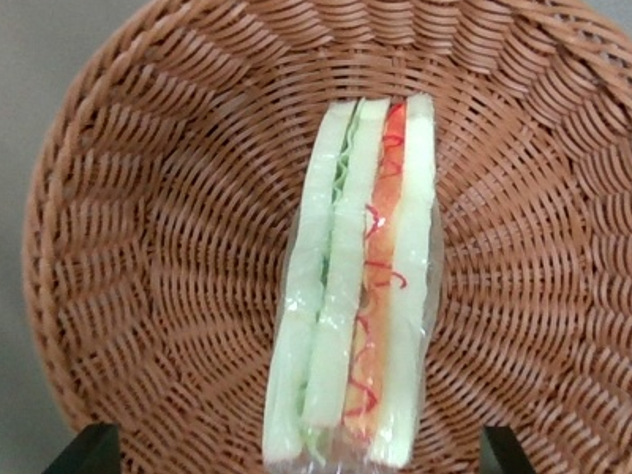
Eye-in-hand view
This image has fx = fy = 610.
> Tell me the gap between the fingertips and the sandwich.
roughly 63mm
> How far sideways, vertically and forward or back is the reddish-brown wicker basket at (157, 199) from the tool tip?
left: 82mm, then up: 48mm, then forward: 147mm
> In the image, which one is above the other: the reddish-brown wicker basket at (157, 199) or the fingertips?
the reddish-brown wicker basket at (157, 199)
